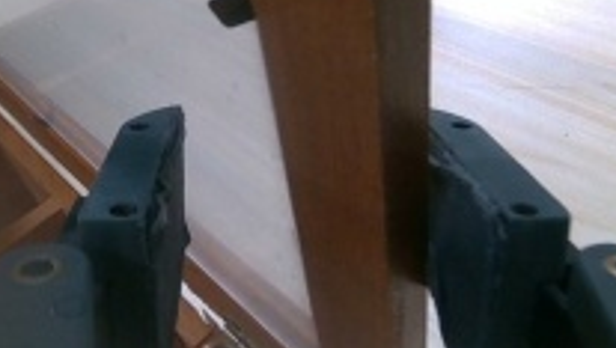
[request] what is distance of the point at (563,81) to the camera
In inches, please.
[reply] 11.0 inches.
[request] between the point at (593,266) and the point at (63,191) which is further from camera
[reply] The point at (63,191).
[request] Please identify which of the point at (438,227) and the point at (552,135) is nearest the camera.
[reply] The point at (438,227).
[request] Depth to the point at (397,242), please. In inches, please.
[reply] 3.2 inches.
